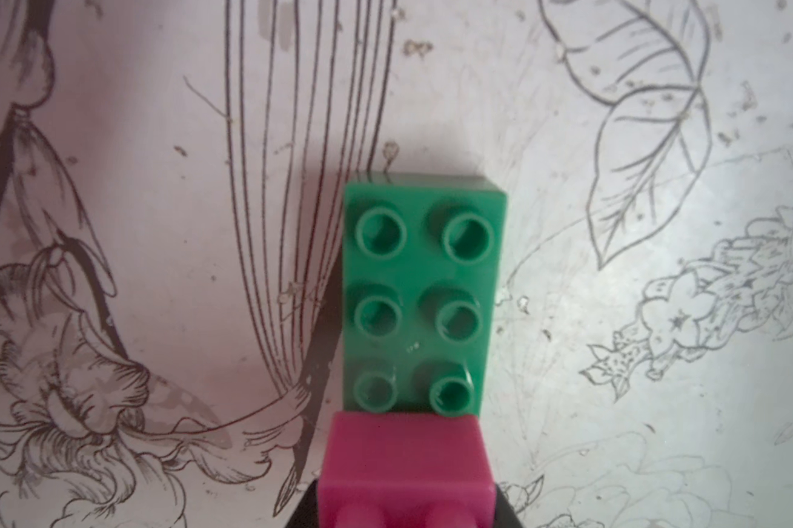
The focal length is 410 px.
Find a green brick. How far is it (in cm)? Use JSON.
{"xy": [422, 224], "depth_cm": 7.8}
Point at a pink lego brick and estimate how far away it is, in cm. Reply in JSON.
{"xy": [406, 479], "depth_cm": 7.3}
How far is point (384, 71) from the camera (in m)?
0.09
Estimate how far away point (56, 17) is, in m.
0.09
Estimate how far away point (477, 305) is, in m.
0.08
